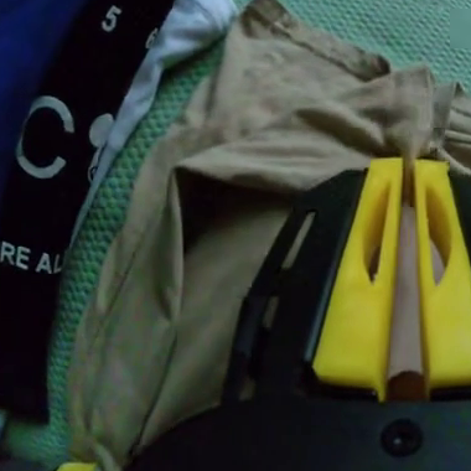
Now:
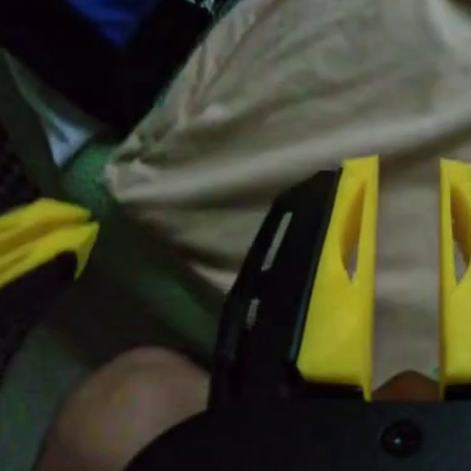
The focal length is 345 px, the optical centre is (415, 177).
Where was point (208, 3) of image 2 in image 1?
[44, 263]
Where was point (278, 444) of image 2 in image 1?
on the gripper
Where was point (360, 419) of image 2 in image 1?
on the gripper
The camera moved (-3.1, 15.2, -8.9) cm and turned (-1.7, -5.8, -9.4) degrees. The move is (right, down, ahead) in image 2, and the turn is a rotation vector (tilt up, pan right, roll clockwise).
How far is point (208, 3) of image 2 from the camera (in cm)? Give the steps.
Same point in image 1: (44, 263)
Lens distortion: too large to triangulate
Estimated depth ~ 23.4 cm
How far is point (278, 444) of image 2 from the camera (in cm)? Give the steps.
Same point in image 1: it moves with the camera, so can't triangulate
Estimated depth ~ 4.3 cm
